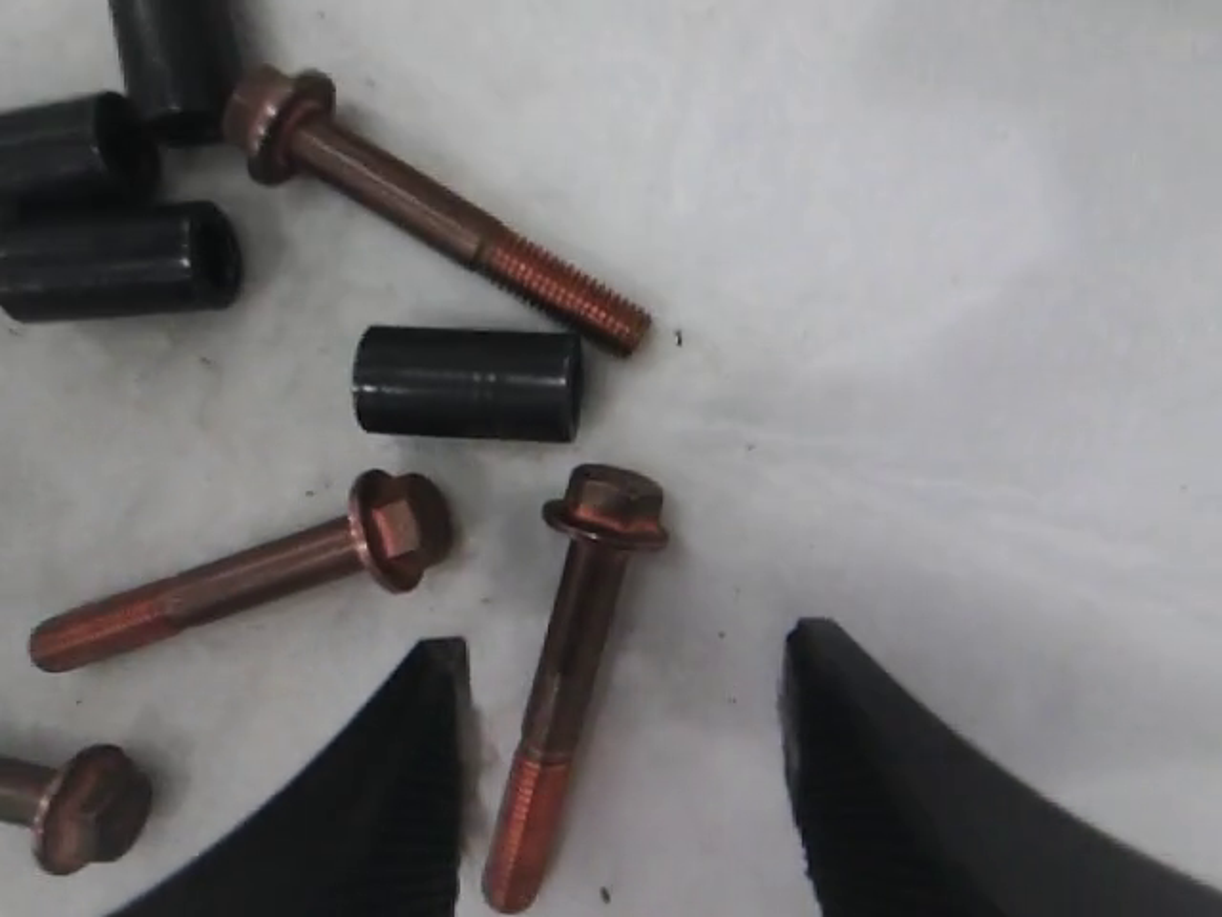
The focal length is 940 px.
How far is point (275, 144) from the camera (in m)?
0.143
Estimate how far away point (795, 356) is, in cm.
14.8
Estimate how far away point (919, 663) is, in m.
0.148
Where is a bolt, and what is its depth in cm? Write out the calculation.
Location: (573, 671)
Edges: (549, 866), (614, 466)
Apparent span = sqrt((614 - 549)^2 + (866 - 466)^2) = 405 px
Physical span ≈ 6.8 cm
Depth = focal length * physical span / apparent span = 940 * 6.8 / 405 = 15.8 cm
